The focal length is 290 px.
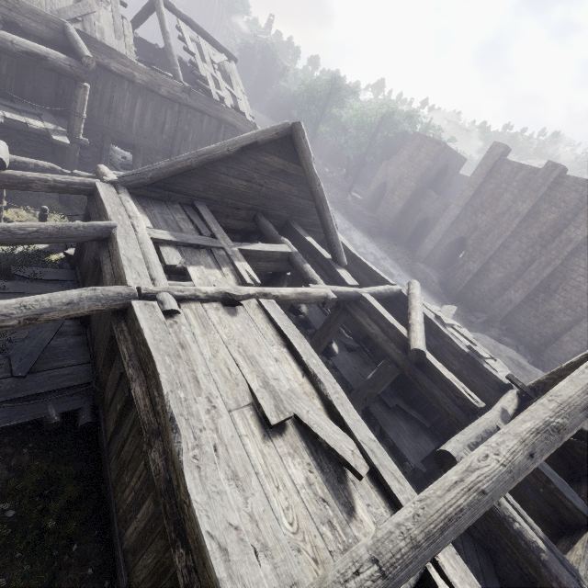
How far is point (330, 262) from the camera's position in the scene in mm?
9969

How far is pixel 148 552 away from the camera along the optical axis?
385cm

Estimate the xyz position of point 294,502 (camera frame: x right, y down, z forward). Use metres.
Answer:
(0.01, 2.47, 3.48)

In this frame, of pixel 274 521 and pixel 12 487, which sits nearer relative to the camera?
pixel 274 521

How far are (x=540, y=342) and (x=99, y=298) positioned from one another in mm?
29956

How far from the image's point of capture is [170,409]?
363 cm

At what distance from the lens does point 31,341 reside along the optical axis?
6.54 m

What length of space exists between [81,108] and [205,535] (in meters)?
13.6

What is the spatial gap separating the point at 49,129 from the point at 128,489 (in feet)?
39.4

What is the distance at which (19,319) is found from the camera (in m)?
4.02

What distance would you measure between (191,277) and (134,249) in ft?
3.87

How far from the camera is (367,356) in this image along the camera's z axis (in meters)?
12.1

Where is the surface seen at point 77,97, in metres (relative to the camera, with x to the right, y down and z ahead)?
(-7.58, -6.88, 10.30)

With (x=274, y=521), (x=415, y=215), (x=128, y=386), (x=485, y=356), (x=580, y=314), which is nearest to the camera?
(x=274, y=521)

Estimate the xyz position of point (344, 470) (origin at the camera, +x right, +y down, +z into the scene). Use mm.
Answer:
(712, 2470, 4105)

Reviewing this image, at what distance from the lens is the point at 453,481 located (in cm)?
312

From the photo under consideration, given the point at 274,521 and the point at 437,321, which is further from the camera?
the point at 437,321

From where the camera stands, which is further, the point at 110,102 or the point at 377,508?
the point at 110,102

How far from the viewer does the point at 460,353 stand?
9359 mm

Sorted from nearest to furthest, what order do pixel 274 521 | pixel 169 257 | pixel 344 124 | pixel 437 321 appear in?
1. pixel 274 521
2. pixel 169 257
3. pixel 437 321
4. pixel 344 124

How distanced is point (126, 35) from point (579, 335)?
108 feet

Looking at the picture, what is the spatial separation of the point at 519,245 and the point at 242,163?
26032mm

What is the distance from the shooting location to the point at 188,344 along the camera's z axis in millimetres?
4617
